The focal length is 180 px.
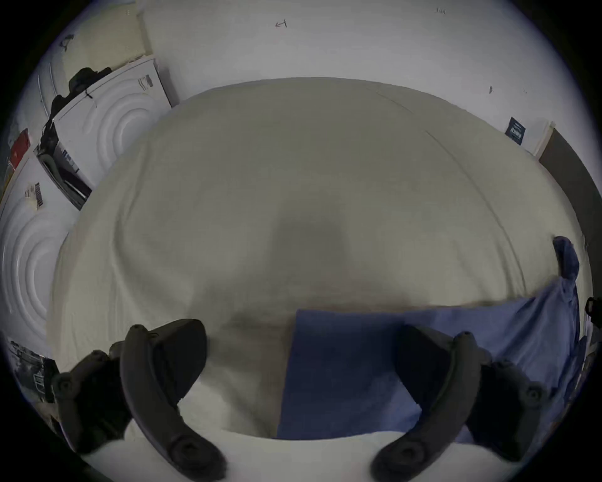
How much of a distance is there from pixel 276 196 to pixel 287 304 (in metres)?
0.087

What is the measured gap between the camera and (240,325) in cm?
9.7

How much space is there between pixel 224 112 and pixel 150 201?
10.31 inches

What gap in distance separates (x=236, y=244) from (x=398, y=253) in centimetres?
11.6

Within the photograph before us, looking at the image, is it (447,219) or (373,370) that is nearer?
(373,370)

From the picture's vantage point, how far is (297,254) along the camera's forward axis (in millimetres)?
118

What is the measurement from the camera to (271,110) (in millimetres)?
261

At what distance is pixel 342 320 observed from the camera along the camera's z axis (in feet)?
0.304

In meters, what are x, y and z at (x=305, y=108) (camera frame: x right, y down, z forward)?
(0.008, -0.233, 0.255)

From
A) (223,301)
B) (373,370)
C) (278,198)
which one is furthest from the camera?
(278,198)

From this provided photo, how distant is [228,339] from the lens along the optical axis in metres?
0.093

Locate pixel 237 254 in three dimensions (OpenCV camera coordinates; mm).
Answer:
(-46, 9, 121)

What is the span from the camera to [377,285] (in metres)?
0.104

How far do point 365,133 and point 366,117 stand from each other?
70 mm

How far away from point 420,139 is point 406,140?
1.26 inches

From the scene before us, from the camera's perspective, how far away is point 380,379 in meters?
0.071

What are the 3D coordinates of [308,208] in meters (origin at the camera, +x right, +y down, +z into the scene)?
(0.005, -0.026, 0.137)

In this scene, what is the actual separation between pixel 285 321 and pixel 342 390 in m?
0.052

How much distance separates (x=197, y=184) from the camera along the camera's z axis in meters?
0.166

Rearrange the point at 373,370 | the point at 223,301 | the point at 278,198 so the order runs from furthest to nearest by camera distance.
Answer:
the point at 278,198 > the point at 223,301 > the point at 373,370

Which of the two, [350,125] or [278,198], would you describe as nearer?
[278,198]

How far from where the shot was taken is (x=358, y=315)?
0.094 meters

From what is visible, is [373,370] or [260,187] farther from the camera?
[260,187]
